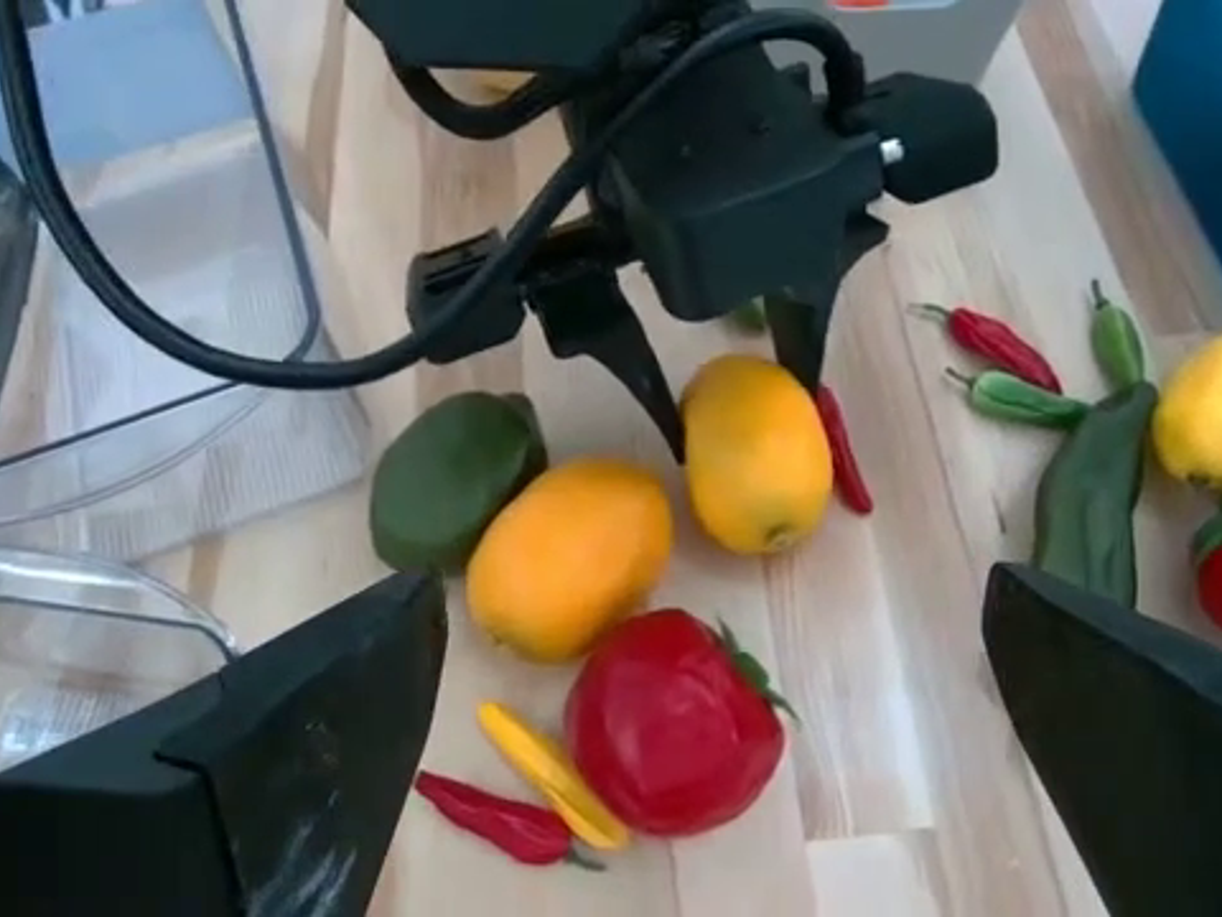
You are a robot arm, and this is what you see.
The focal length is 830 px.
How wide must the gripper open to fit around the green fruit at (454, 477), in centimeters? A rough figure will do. Roughly 5 cm.
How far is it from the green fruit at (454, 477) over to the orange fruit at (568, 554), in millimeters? Roughly 52 mm.
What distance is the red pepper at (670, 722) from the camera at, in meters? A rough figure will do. Roughly 0.23 m.
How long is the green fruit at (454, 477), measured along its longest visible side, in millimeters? Roughly 76 mm.
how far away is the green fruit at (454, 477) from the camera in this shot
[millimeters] Roughly 289 mm.
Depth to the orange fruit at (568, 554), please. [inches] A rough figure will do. Roughly 11 in.
